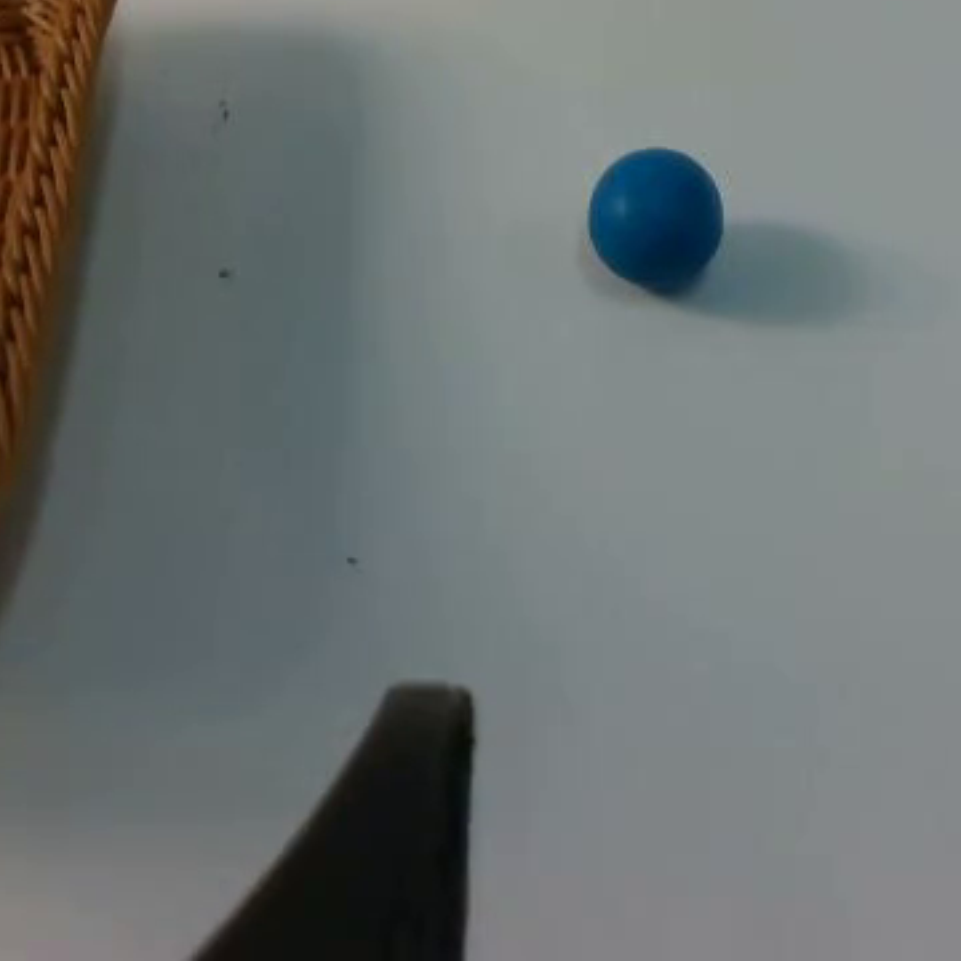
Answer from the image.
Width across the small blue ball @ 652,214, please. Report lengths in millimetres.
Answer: The small blue ball @ 652,214: about 43 millimetres.
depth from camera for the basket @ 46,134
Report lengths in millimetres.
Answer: The camera is 488 millimetres from the basket @ 46,134.
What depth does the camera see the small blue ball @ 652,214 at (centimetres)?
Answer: The small blue ball @ 652,214 sits about 49.1 centimetres away.
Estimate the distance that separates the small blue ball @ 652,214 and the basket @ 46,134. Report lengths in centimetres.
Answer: About 18.3 centimetres apart.
